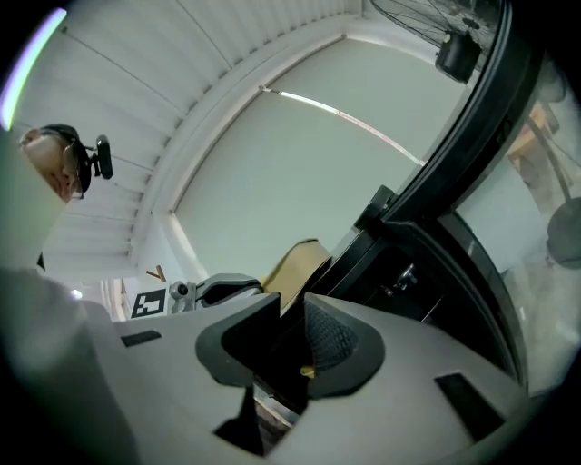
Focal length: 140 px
How far away does the container at pixel (295,264) sit from the point where this was shot?
[A] 136 millimetres
[B] 196 millimetres
[C] 95 millimetres
[B]
Camera distance of the spot at pixel (312,134)?
[A] 555 millimetres
[B] 903 millimetres
[B]
When you look at this photo, can you tell me which of the two, the spot at pixel (296,188) or the spot at pixel (214,226), is positioned farther away from the camera that took it?
[A] the spot at pixel (214,226)
[B] the spot at pixel (296,188)
[A]
need distance the container at pixel (295,264) to the spot at pixel (181,276)
[A] 4981 millimetres
[B] 1957 millimetres
[C] 3122 millimetres
[D] 1226 millimetres
[D]
From the spot at pixel (198,270), how far is the spot at pixel (249,138)?
[A] 3469 millimetres
[B] 1238 millimetres
[C] 2072 millimetres
[D] 5806 millimetres
[B]
Is the spot at pixel (249,138) less than 2500 millimetres out from the lens?
[A] Yes
[B] No
[A]
Check: the spot at pixel (198,270) nearer than 1900 millimetres to camera?
[A] No
[B] Yes
[B]
